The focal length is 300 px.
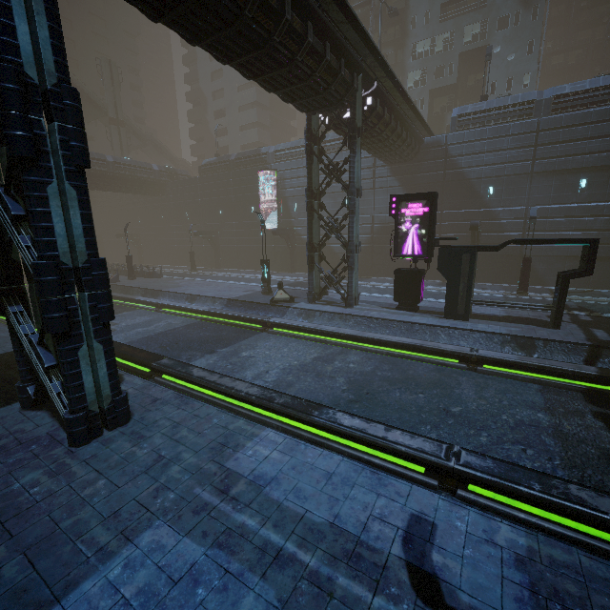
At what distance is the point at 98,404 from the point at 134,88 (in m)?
79.8

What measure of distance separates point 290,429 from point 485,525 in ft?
15.6

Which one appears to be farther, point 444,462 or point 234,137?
point 234,137

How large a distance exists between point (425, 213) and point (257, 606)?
1568cm

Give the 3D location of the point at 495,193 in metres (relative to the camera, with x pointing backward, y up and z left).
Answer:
(-23.92, 8.78, -14.91)

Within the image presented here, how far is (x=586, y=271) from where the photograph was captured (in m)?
12.1

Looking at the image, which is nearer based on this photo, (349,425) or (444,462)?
(444,462)

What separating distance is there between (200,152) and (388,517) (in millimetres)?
65900

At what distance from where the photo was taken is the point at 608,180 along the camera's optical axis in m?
20.5

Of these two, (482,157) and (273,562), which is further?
(482,157)

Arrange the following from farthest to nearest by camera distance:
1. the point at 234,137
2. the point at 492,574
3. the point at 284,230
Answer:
1. the point at 234,137
2. the point at 284,230
3. the point at 492,574

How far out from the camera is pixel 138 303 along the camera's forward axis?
925 inches

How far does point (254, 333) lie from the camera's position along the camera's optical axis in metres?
16.8

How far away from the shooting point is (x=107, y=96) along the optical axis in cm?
4575

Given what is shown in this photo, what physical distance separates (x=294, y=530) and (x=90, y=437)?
4.68 m

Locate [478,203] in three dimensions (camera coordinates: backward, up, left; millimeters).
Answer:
(-24609, 8190, -14035)

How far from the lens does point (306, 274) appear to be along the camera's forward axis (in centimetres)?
3350

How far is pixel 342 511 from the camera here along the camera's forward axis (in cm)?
460

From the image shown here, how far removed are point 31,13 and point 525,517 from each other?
39.1 feet

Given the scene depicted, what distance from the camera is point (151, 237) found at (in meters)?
48.1

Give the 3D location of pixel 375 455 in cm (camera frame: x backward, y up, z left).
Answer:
(-702, -346, -161)

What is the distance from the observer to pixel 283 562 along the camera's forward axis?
3893 mm

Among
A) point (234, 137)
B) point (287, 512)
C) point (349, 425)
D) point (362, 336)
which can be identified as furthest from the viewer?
point (234, 137)
